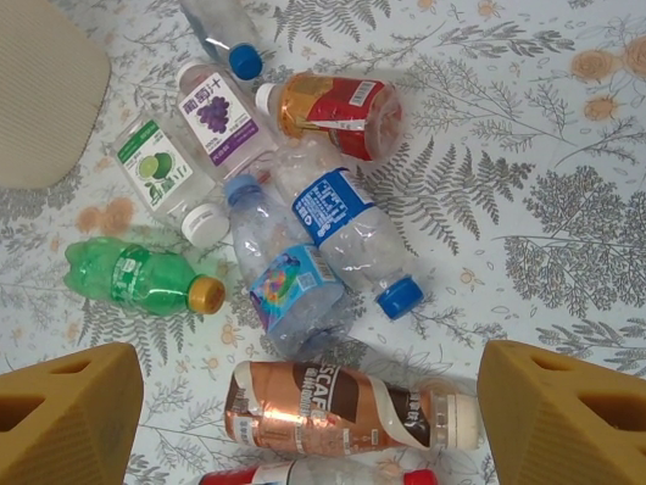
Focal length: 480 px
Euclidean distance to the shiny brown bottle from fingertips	24 cm
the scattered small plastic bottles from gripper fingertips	25 cm
